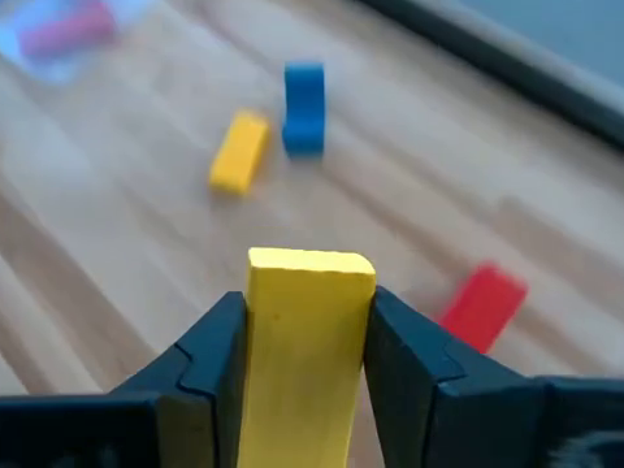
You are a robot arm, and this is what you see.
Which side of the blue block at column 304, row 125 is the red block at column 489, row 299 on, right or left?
right
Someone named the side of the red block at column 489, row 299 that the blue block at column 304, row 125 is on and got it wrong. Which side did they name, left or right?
right
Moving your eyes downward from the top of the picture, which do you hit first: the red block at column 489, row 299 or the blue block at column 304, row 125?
the blue block
